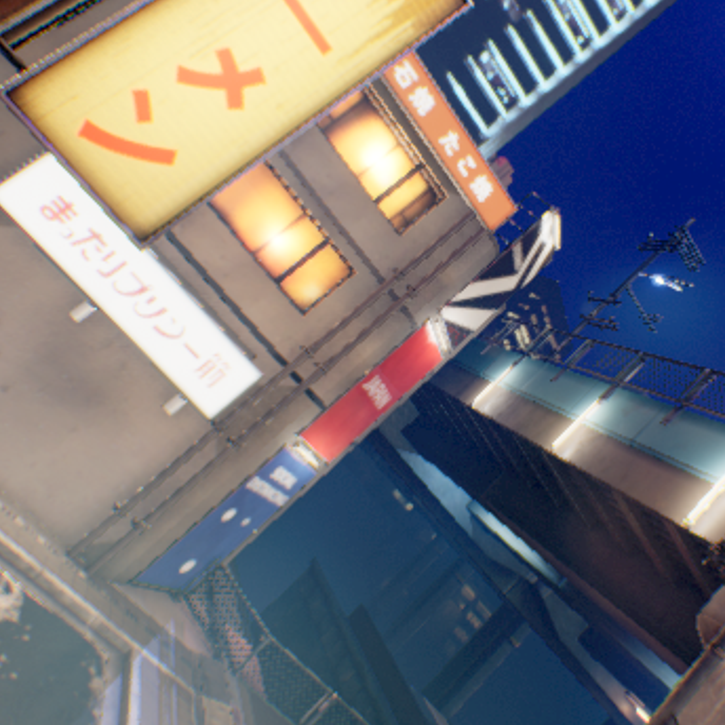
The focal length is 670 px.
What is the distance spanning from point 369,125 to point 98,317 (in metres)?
7.45

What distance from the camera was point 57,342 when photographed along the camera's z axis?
1486 centimetres

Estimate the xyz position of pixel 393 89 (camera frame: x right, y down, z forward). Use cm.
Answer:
(78, -644, 1544)

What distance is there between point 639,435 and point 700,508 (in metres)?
3.07

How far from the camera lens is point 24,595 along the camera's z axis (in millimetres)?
13329

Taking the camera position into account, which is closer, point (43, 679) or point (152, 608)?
point (43, 679)

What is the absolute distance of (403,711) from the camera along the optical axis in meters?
26.6

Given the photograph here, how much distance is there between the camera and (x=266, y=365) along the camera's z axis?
16062mm

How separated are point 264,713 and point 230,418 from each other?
6.99 meters

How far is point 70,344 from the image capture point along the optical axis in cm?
1493

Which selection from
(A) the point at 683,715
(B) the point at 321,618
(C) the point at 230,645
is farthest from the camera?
(B) the point at 321,618

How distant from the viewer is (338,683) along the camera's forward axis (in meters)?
30.1

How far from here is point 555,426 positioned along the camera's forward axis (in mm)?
18244

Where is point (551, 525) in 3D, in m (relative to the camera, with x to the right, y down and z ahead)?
(5.94, 5.00, 20.68)

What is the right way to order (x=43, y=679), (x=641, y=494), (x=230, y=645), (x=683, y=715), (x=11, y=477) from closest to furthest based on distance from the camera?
1. (x=683, y=715)
2. (x=43, y=679)
3. (x=641, y=494)
4. (x=11, y=477)
5. (x=230, y=645)

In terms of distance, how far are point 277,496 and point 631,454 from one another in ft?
29.9

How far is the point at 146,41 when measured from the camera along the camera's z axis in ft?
16.3

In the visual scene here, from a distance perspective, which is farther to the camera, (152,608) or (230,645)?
(230,645)

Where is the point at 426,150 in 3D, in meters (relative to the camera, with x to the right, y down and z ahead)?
(1.64, -5.21, 16.07)

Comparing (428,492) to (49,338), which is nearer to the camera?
(49,338)

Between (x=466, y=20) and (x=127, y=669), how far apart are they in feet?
141

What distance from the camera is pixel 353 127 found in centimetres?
1610

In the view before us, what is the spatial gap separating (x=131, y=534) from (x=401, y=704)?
1599 cm
